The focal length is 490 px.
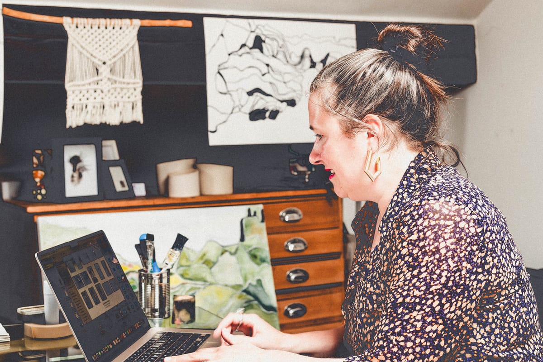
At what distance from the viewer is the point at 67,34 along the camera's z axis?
7.84 ft

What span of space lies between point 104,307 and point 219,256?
4.45 ft

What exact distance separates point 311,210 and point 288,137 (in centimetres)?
44

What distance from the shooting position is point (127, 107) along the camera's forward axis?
2.48 metres

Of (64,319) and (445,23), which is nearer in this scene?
(64,319)

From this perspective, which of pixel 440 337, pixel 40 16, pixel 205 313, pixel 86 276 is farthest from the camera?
pixel 40 16

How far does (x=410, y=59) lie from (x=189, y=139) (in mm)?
1991

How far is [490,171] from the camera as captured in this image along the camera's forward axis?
285 cm

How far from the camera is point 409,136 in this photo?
1146mm

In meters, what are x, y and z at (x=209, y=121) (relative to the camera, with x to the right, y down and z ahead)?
(-0.34, -0.32, 2.68)

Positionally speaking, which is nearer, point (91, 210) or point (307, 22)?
point (91, 210)

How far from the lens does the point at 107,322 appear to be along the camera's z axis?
1230 mm

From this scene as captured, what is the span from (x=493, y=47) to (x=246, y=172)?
64.5 inches

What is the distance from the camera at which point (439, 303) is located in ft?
2.92

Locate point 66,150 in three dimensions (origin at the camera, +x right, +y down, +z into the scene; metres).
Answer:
(-1.00, -0.15, 2.40)

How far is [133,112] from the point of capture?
8.20 ft

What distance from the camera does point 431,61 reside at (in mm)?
2912

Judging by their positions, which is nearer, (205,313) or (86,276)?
(86,276)

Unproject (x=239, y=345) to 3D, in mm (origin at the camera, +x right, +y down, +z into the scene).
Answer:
(-67, 348, 1035)

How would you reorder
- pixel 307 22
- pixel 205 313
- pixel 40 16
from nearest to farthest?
pixel 205 313 < pixel 40 16 < pixel 307 22

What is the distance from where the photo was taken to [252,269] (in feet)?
8.66

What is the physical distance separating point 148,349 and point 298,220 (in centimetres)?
156

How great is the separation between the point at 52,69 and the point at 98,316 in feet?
5.21
